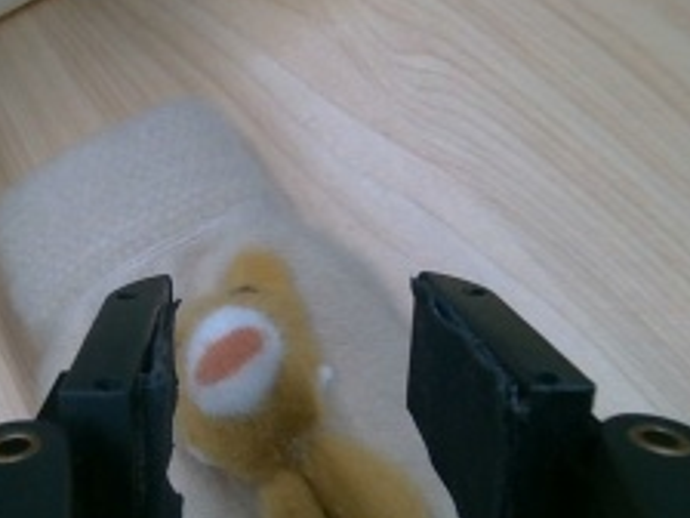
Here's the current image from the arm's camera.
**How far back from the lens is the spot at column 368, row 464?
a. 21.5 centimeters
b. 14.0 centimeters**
b

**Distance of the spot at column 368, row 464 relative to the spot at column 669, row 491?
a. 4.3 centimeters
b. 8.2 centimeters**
b

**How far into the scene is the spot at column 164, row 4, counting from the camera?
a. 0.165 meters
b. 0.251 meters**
b

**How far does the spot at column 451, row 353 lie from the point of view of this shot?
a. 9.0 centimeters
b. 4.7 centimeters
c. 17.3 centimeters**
a

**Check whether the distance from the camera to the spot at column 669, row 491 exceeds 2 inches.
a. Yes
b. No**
a

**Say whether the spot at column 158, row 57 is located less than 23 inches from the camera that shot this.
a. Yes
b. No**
a

